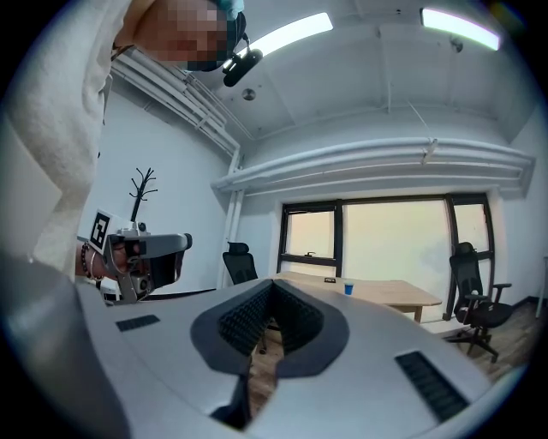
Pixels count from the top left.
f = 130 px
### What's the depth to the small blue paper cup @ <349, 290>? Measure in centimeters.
Seen from the camera, the small blue paper cup @ <349, 290> lies at a depth of 73 cm.

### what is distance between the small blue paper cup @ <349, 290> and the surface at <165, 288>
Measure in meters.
The small blue paper cup @ <349, 290> and the surface at <165, 288> are 2.31 m apart.

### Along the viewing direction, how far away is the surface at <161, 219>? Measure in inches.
From the lens, the surface at <161, 219> is about 57 in away.

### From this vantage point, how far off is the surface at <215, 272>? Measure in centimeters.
From where the picture was taken, the surface at <215, 272> is about 218 cm away.

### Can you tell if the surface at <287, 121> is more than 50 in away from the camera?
Yes

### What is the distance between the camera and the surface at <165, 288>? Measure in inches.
From where the picture was taken, the surface at <165, 288> is about 56 in away.

